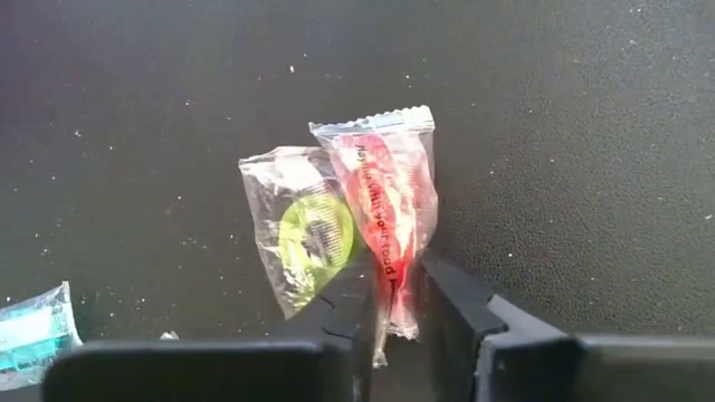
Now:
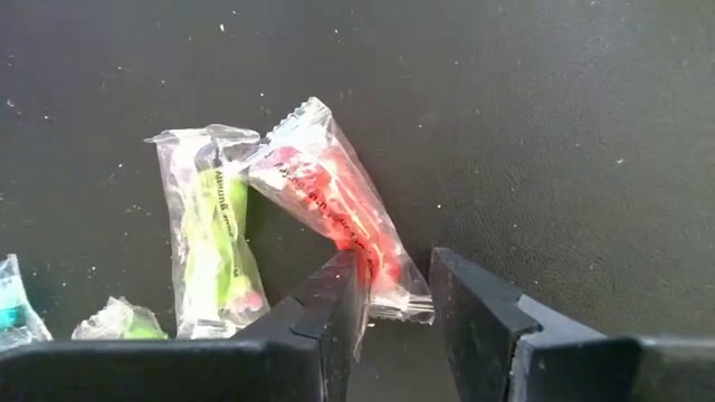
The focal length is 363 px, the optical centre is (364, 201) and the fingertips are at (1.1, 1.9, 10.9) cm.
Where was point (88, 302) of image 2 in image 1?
[134, 334]
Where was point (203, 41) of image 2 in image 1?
[272, 81]
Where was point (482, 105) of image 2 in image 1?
[557, 154]
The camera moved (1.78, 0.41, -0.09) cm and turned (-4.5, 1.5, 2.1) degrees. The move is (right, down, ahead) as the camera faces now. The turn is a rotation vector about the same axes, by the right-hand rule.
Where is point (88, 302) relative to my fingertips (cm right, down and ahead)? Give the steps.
In image 1: (134, 334)
Lens distortion: small
Corrected for the turn = (134, 334) rotated by (4.5, -1.5, -2.1) degrees = (131, 313)
Parallax in x = 131 − 88 = 43 px
Pixels from centre = 131 − 364 = -233 px
Depth = (focal length × move right − pixels from centre × move ahead) / parallax = (363 × 1.78 − (-233) × (-0.09)) / 43 = (646.14 − 20.97) / 43 = 625.17 / 43 = 14.5 cm
Right of the camera ≈ -11.2 cm
Down from the camera ≈ 4.1 cm
Offset = (right, down, depth) − fingertips = (-11.2, 4.1, 14.5) − (1.1, 1.9, 10.9) = (-12.3, 2.2, 3.6) cm
Between the fingers? no
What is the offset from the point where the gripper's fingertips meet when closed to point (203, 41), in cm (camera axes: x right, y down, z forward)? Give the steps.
In image 1: (272, 81)
Lens distortion: small
Corrected for the turn = (272, 81) rotated by (4.5, -1.5, -2.1) degrees = (254, 51)
Parallax in x = 254 − 203 = 51 px
Pixels from centre = 254 − 364 = -110 px
Depth = (focal length × move right − pixels from centre × move ahead) / parallax = (363 × 1.78 − (-110) × (-0.09)) / 51 = (646.14 − 9.9) / 51 = 636.24 / 51 = 12.5 cm
Right of the camera = (x − centre x) × depth / focal length = (203 − 364) × 12.5 / 363 = -5.5 cm
Down from the camera = (y − centre y) × depth / focal length = (41 − 201) × 12.5 / 363 = -5.5 cm
Offset = (right, down, depth) − fingertips = (-5.5, -5.5, 12.5) − (1.1, 1.9, 10.9) = (-6.6, -7.4, 1.6) cm
Between the fingers? no
